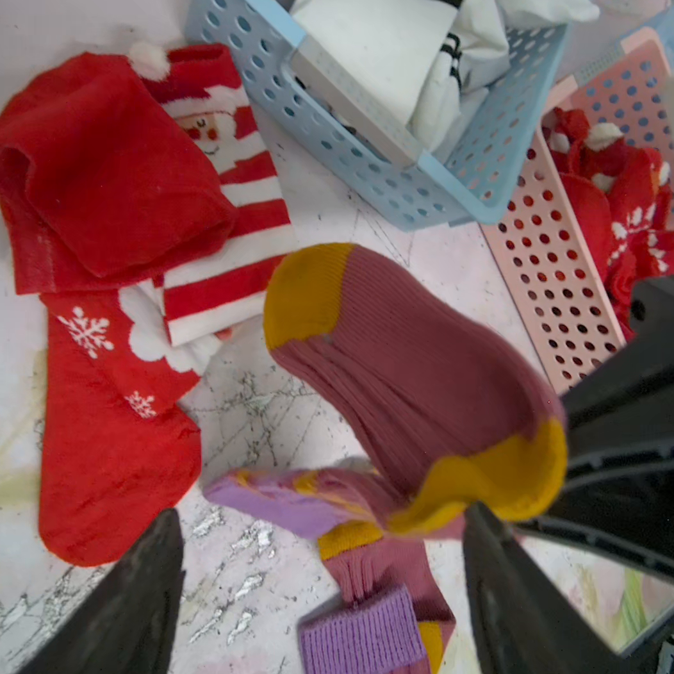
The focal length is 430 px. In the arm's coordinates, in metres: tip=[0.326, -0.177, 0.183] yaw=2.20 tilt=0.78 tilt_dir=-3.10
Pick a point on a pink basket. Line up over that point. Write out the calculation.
Pink basket: at (550, 258)
Going straight down, the gripper lands at: (183, 430)
Offset right in the picture: about 0.256 m
Offset up in the picture: about 0.105 m
Picture right, in the arm's axes = (cos(yaw), sin(yaw)) = (cos(2.20), sin(2.20)) = (-0.589, 0.808)
Picture up, in the arm's axes = (-sin(yaw), cos(yaw)) = (-0.808, -0.589)
Move = offset right * picture right + offset up * picture up = 0.256 * (-0.589, 0.808) + 0.105 * (-0.808, -0.589) = (-0.236, 0.145) m
Goal = tip + move = (0.326, -0.177) + (-0.236, 0.145) = (0.090, -0.032) m
Length of the move = sqrt((-0.236)^2 + 0.145^2) = 0.277 m
Lined up to begin with (within 0.02 m)? 0.277 >= 0.02, so no
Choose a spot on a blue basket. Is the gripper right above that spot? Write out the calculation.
Blue basket: at (251, 44)
Going straight down, the gripper lands at: (183, 430)
Offset right in the picture: about 0.018 m
Offset up in the picture: about 0.189 m
Picture right, in the arm's axes = (cos(yaw), sin(yaw)) = (cos(2.20), sin(2.20)) = (-0.589, 0.808)
Picture up, in the arm's axes = (-sin(yaw), cos(yaw)) = (-0.808, -0.589)
Move = offset right * picture right + offset up * picture up = 0.018 * (-0.589, 0.808) + 0.189 * (-0.808, -0.589) = (-0.163, -0.097) m
Goal = tip + move = (0.326, -0.177) + (-0.163, -0.097) = (0.163, -0.274) m
Length of the move = sqrt((-0.163)^2 + (-0.097)^2) = 0.190 m
Lined up (within 0.02 m)? 0.190 >= 0.02, so no
